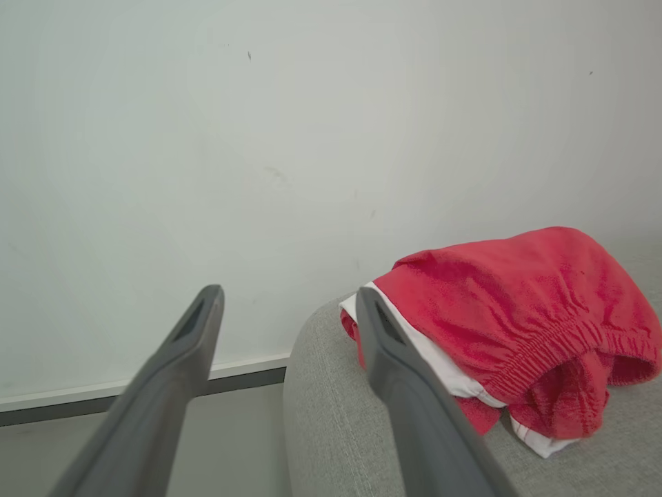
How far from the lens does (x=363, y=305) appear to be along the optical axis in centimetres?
9.8

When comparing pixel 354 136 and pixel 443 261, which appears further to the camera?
pixel 354 136

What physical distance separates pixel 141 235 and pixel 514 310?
513 millimetres

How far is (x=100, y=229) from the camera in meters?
0.49

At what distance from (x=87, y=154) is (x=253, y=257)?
28.2 centimetres

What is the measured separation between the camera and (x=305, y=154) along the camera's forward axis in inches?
20.68

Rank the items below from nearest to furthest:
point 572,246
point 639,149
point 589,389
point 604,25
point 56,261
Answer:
point 589,389
point 572,246
point 56,261
point 604,25
point 639,149

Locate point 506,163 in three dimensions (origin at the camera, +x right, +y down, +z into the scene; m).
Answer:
(0.295, -0.142, 0.612)

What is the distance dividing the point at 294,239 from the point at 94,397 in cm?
49.2

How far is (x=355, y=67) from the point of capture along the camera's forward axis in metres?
0.50

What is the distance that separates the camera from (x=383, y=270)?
2.095 ft

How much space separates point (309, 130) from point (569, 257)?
390 millimetres

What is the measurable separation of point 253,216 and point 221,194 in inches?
2.35

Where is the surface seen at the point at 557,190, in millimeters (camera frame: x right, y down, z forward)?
(408, -103, 656)

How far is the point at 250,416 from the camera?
605 mm

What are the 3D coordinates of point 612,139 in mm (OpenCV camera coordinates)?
(490, -190, 639)

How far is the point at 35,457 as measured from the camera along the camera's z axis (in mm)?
502

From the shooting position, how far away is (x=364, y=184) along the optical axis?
0.57 m

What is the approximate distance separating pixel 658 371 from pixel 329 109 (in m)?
0.46

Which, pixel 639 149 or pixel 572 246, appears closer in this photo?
pixel 572 246

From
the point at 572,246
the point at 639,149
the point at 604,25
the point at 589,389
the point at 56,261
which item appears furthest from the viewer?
the point at 639,149

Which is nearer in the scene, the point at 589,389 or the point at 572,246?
the point at 589,389

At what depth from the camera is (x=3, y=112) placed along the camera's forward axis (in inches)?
15.88
